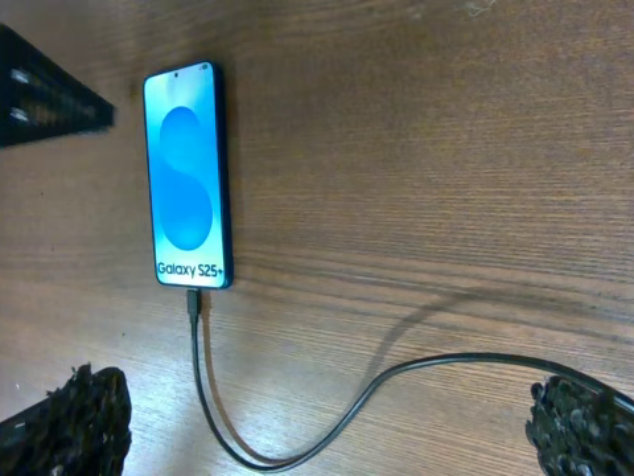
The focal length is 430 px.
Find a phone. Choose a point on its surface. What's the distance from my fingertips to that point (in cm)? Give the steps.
Where the fingertips would meet: at (337, 394), depth: about 9.5 cm
Phone: at (181, 91), depth: about 30.3 cm
Forward = object depth - fingertip depth = 30.3 - 9.5 = 20.8 cm
Right of the fingertips: about -11.1 cm
Down from the fingertips: about -13.8 cm
Distance = sqrt(forward^2 + right^2 + down^2) = sqrt(20.8^2 + (-11.1)^2 + (-13.8)^2) = 27.3 cm
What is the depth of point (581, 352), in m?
0.21
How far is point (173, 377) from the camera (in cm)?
34.4
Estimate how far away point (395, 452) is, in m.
0.26
